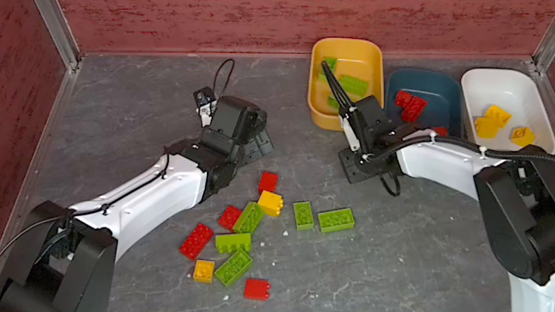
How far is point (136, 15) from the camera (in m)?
1.177
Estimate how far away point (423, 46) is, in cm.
124.9
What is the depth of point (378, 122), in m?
0.820
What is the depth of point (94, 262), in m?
0.449
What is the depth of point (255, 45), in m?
1.257
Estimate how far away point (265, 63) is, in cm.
123.4
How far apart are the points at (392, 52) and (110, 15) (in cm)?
70.3
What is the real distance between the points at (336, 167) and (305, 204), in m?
0.123
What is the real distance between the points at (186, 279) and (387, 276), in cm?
36.1
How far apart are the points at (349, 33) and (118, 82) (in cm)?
57.4
